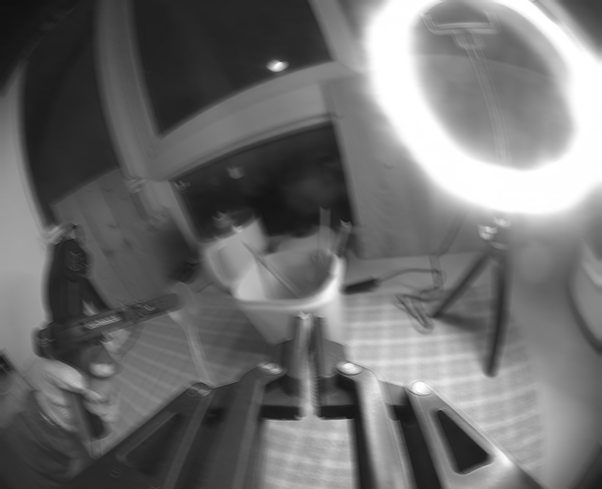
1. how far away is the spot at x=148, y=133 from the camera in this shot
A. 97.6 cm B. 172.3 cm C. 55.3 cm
C
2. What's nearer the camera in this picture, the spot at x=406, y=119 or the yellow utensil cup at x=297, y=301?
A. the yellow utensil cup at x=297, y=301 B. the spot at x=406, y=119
A
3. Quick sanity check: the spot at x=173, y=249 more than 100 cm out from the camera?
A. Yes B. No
B
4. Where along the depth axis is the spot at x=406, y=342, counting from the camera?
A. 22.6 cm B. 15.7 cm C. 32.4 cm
C
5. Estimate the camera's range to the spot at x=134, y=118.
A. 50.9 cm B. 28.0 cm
A
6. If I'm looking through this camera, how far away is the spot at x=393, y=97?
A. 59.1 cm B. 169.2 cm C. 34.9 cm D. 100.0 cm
C
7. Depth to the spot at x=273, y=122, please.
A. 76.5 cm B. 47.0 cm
B
